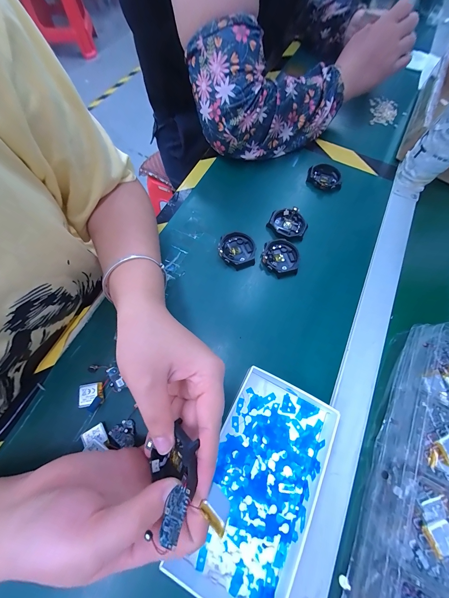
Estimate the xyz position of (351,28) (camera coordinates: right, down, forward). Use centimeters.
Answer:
(26.6, -56.6, 49.7)

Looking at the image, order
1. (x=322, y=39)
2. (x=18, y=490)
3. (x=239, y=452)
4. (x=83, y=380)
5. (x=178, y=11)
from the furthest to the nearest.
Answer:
(x=322, y=39) → (x=178, y=11) → (x=83, y=380) → (x=239, y=452) → (x=18, y=490)

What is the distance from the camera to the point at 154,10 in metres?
0.391

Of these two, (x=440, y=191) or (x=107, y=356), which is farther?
(x=440, y=191)

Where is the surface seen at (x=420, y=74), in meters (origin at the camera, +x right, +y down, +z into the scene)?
(0.447, -0.513, 0.542)

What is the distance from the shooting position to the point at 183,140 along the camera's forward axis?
571mm

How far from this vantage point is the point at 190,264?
317mm

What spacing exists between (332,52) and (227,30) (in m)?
0.427

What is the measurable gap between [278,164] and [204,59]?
176 millimetres

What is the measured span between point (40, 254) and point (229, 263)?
0.201m

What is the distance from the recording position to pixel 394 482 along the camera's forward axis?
213mm

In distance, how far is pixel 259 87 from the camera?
0.329 meters

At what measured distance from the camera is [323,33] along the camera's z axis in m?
0.533

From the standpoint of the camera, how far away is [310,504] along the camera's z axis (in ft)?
0.697

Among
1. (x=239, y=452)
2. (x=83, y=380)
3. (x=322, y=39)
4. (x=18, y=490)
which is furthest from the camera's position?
(x=322, y=39)

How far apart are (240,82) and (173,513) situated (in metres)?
0.454

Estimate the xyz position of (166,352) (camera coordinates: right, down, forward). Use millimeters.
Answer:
(-41, 38, 169)

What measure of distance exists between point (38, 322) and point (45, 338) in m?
0.026

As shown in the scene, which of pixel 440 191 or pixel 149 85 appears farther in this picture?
pixel 149 85

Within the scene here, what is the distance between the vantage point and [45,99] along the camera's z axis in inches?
7.12

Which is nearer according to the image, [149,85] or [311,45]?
[149,85]

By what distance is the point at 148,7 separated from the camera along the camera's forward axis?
401 mm

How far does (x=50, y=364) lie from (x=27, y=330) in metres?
0.056
